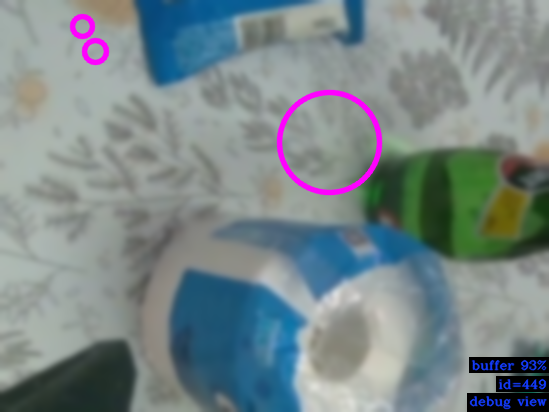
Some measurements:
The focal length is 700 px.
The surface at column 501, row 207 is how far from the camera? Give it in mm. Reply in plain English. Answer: The camera is separated from the surface at column 501, row 207 by 354 millimetres.
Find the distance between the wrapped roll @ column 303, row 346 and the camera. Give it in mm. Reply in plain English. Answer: The distance from the camera to the wrapped roll @ column 303, row 346 is 275 millimetres.
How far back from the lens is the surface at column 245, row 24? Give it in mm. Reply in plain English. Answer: The surface at column 245, row 24 lies at roughly 374 millimetres from the camera.
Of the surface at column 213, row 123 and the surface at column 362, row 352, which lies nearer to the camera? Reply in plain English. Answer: Of the surface at column 213, row 123 and the surface at column 362, row 352, the one in front from the camera's view is the surface at column 362, row 352.
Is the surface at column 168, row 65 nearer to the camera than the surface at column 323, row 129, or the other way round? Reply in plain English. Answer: Looking at the surface at column 323, row 129 and the surface at column 168, row 65, what sits nearer the lens is the surface at column 168, row 65.
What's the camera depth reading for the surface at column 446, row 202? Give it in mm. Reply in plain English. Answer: Looking through the camera, the surface at column 446, row 202 is about 383 millimetres away.
